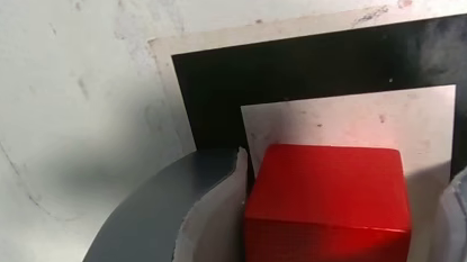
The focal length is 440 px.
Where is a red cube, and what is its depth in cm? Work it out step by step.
Location: (326, 210)
Edges: (245, 232), (409, 238)
Span in pixels = √((409 − 245)² + (238 − 232)²) = 164 px
True span ≈ 3.9 cm
Distance = focal length × true span ÷ span in pixels = 440 × 3.9 ÷ 164 = 10.5 cm
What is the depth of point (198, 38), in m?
0.127
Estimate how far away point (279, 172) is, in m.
0.125
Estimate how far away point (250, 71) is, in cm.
12.9
